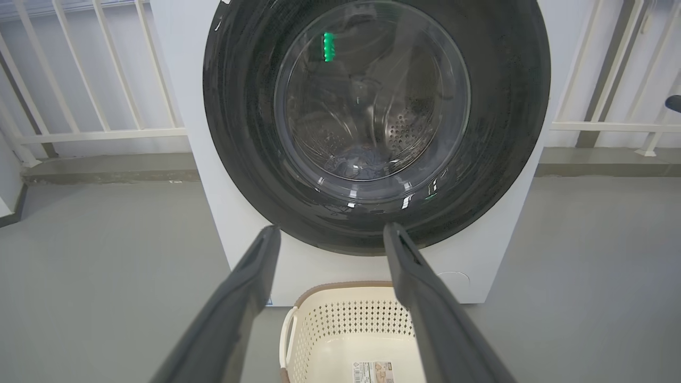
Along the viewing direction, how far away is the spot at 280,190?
The spot at 280,190 sits about 42.7 centimeters away.
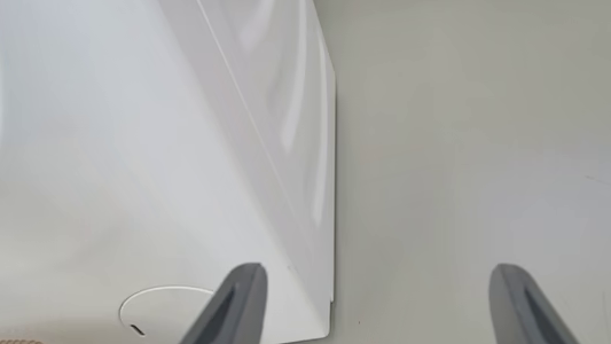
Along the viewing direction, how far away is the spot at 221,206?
The spot at 221,206 sits about 34.7 centimeters away.
